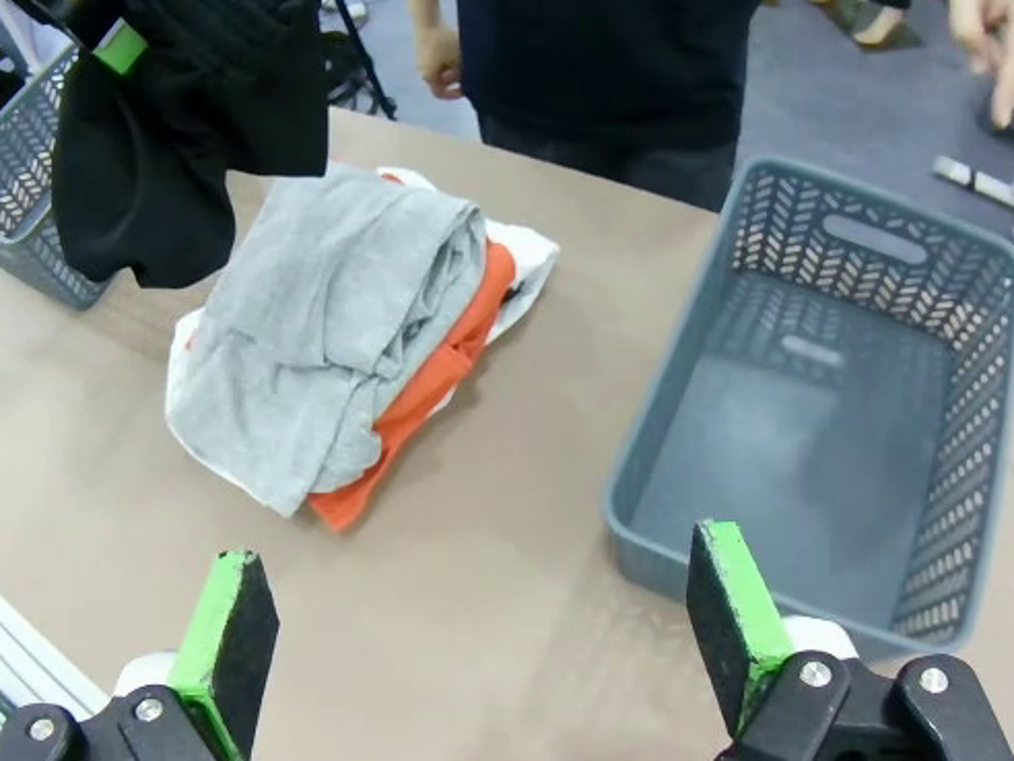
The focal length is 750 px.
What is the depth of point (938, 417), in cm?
52.8
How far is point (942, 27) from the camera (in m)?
2.149
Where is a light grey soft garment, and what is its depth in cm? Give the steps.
Location: (351, 281)
Opposite edges: (235, 477), (404, 188)
Size in the image = sqrt((404 - 235)^2 + (477 - 188)^2) = 335 px
True size: about 23.8 cm
Depth = focal length * true size / size in the image = 750 * 23.8 / 335 = 53.3 cm
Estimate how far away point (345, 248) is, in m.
0.496
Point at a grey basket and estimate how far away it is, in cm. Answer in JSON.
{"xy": [827, 411], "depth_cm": 54.1}
